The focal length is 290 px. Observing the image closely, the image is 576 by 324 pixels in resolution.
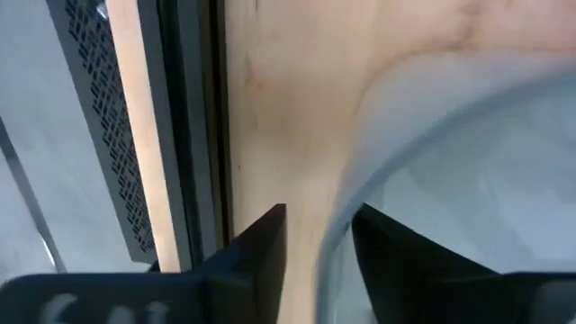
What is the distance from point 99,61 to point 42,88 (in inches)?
40.25

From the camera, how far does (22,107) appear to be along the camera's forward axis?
1195 mm

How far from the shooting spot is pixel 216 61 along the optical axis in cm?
10.3

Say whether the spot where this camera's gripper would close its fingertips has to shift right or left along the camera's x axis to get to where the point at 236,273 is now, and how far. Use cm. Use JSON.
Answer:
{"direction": "left", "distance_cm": 2.1}

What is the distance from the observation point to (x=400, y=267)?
6.9 cm

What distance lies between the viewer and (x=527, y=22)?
0.276 ft

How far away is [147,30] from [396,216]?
0.368 feet

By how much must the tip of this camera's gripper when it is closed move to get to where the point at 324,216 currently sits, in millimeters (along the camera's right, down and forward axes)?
(4, 3, 18)

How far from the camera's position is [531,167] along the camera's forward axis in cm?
10.3

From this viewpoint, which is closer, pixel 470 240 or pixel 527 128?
pixel 527 128

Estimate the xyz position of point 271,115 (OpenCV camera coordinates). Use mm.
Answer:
(-8, -19, 112)

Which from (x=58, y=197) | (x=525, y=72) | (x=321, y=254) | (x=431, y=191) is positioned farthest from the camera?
(x=58, y=197)

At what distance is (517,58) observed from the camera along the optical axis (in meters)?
0.09

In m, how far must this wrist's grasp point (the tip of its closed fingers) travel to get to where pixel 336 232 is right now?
0.02

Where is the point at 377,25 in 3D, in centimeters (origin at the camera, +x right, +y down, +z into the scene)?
(2.7, -4.4, 9.2)

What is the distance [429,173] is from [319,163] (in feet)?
0.14

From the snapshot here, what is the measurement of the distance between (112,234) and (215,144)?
5.356 feet

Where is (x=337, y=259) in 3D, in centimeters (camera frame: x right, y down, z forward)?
(2.1, 4.4, 13.5)

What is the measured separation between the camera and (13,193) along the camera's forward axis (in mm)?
1447

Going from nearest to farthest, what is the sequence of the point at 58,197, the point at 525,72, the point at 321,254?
the point at 525,72, the point at 321,254, the point at 58,197

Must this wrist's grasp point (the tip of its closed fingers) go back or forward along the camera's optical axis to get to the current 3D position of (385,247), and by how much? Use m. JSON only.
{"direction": "back", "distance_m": 0.034}

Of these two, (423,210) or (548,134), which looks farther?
(423,210)

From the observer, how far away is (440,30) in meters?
0.09

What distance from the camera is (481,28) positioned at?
87 millimetres

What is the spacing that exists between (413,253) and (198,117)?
79 mm

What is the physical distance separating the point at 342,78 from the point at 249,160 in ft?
0.16
